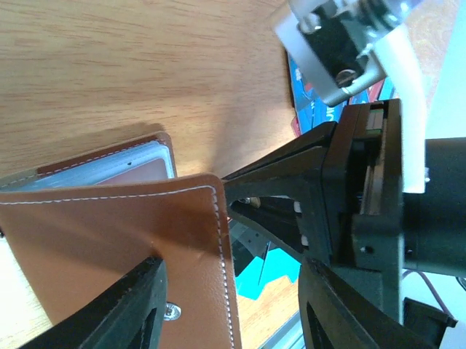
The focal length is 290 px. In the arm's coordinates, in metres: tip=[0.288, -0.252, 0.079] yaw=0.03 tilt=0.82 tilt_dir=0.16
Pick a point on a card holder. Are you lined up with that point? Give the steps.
Card holder: at (76, 238)
Spot straight below the gripper: (228, 270)
Gap right in the image: about -0.034 m
Gap up in the image: about 0.011 m
Image right, in the arm's axes = (cos(yaw), sin(yaw)) = (cos(0.03), sin(0.03)) = (1.000, 0.030)
Image up, in the arm's axes = (-sin(yaw), cos(yaw)) = (-0.030, 1.000)
Move = gap right * image right + gap up * image up = -0.034 * (1.000, 0.030) + 0.011 * (-0.030, 1.000) = (-0.034, 0.010) m
Target = tip + move = (0.288, -0.252) + (-0.034, 0.010) = (0.254, -0.242) m
Length of the move = sqrt((-0.034)^2 + 0.010^2) = 0.035 m
Lined up (within 0.02 m)? 0.035 >= 0.02, so no
